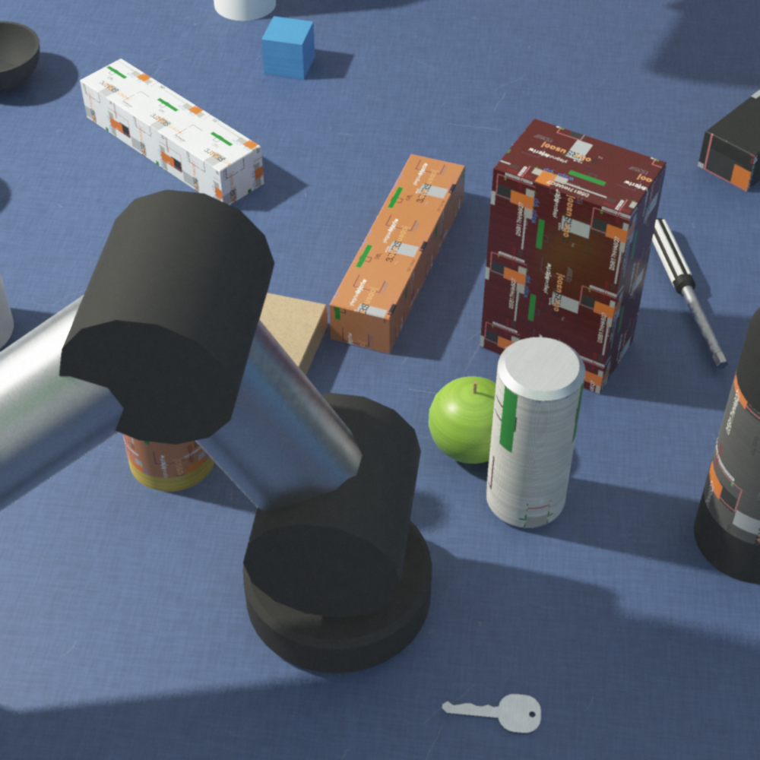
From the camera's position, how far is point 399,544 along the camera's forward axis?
0.779 m

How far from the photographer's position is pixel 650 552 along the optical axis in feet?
2.971

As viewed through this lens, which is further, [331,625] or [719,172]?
[719,172]

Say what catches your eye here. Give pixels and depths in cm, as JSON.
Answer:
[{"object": "box", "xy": [172, 132], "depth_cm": 114.5}, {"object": "can", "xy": [533, 430], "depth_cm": 84.2}]

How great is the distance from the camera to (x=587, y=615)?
873 millimetres

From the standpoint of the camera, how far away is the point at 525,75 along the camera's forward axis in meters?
1.269

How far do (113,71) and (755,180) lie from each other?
558 millimetres

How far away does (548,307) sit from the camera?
96.8cm

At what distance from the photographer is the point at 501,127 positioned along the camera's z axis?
121.6 cm

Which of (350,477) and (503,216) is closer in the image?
(350,477)

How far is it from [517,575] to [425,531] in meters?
0.068

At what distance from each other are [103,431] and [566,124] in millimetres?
647

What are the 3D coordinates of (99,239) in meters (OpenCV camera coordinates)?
(-0.226, -0.114, 1.116)

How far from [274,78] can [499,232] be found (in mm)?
407

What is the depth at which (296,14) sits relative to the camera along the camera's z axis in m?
1.338

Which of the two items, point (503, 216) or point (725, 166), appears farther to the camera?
point (725, 166)

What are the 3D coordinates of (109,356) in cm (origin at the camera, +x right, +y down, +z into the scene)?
(-13.2, -1.2, 67.1)

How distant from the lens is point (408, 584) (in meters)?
0.847
